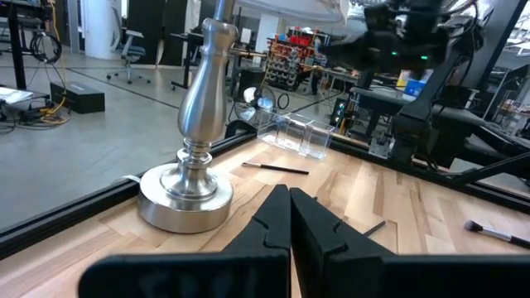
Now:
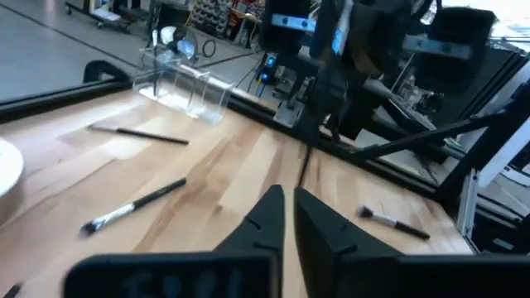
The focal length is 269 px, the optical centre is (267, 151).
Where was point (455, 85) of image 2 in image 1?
moved
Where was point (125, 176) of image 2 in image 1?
hidden
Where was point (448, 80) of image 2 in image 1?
moved
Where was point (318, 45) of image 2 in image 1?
moved
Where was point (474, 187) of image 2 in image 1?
out of view
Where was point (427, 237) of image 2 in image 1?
out of view
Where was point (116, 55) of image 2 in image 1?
hidden
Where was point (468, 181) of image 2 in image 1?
out of view
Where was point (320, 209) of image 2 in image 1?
on the gripper
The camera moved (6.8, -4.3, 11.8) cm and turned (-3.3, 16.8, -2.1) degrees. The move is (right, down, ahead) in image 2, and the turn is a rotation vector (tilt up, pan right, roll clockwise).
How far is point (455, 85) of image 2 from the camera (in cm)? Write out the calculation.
In image 1: it moved, so can't triangulate
Estimated depth: about 21.3 cm
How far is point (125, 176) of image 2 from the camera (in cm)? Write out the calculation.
In image 1: hidden, so can't triangulate
Estimated depth: about 32.0 cm
